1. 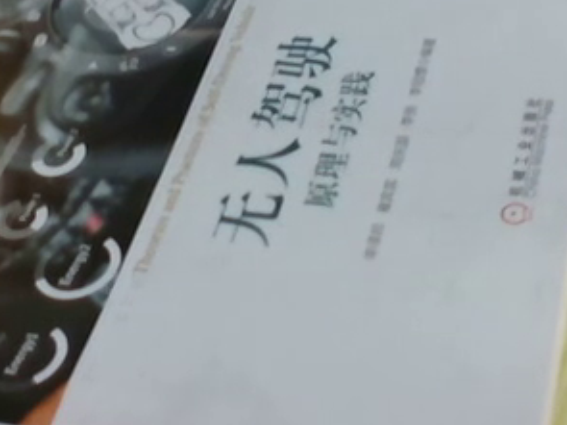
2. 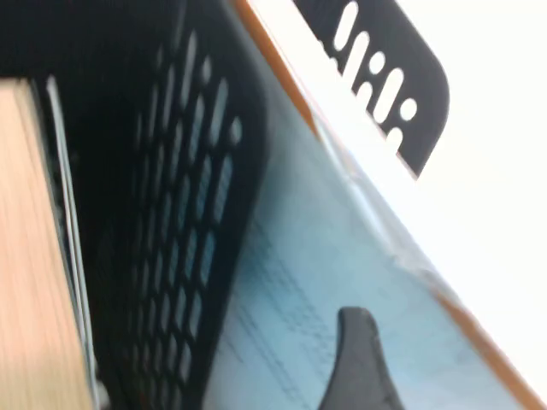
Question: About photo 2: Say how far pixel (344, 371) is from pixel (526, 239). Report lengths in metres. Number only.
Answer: 0.712

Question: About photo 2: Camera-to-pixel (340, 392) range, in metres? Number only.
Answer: 0.077

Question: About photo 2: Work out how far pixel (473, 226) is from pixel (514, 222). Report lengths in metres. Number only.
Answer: 0.091

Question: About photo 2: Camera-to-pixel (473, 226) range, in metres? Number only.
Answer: 0.671

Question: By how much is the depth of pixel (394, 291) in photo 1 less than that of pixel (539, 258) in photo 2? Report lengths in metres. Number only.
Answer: 0.435

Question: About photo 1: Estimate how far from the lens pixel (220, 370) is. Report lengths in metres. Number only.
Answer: 0.256

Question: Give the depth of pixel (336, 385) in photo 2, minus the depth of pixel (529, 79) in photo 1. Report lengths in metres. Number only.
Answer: -0.215

